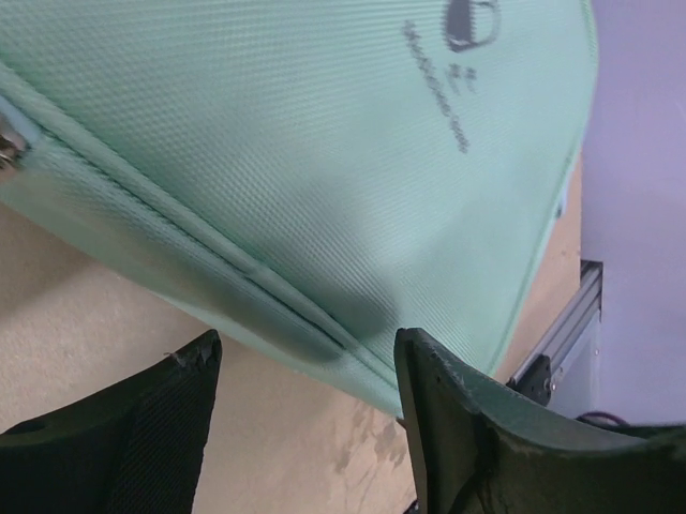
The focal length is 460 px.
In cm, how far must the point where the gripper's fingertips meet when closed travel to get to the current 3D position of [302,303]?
2.5

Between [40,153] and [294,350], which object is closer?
[40,153]

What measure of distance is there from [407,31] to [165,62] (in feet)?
0.273

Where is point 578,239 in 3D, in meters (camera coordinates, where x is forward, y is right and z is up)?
(0.583, 0.298, 0.022)

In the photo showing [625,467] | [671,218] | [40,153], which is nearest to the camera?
[625,467]

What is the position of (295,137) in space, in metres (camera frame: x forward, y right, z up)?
(0.122, -0.013, 0.032)

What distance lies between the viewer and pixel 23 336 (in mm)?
163

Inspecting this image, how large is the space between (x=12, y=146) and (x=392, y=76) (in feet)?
0.344

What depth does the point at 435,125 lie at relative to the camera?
0.164 meters

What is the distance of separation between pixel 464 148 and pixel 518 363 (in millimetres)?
391

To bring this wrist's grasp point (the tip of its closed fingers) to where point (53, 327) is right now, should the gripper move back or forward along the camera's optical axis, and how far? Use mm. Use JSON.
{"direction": "forward", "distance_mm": 22}

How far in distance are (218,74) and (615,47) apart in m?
0.569

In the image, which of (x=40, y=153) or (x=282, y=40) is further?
(x=282, y=40)

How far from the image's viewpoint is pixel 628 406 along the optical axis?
71.3cm

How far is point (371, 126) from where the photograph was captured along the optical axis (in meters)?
0.142

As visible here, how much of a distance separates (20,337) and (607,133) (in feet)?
2.051

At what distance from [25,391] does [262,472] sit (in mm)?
136

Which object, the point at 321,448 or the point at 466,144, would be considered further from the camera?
the point at 321,448

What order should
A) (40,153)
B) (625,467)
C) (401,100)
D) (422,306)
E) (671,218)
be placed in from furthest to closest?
(671,218), (422,306), (401,100), (40,153), (625,467)

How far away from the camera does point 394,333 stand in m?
0.161

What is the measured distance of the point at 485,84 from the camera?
0.601 ft

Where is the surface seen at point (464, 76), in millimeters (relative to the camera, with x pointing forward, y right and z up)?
(173, 46, 68)

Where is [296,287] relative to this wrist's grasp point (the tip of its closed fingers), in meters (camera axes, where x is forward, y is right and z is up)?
(-0.020, -0.005, 0.018)

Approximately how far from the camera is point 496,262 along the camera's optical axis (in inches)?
8.23

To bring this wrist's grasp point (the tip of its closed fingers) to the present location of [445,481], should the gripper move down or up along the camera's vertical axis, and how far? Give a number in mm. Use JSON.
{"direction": "down", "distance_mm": 26}

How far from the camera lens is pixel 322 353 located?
0.449ft

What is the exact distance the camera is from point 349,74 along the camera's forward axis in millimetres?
133
